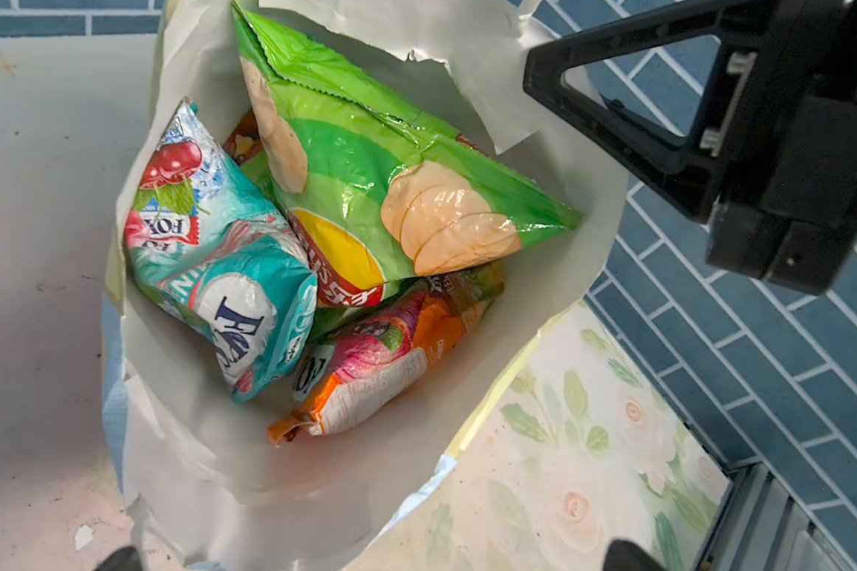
If the robot exchanged the positions of the large green packet at pixel 372,152 and the teal-white packet at pixel 216,252, would the teal-white packet at pixel 216,252 appear on the right or left of the large green packet at pixel 372,152?
Answer:
right
In a mirror-image copy of this photo, is the large green packet at pixel 372,152 to the right or left of the teal-white packet at pixel 216,252?
Answer:
left
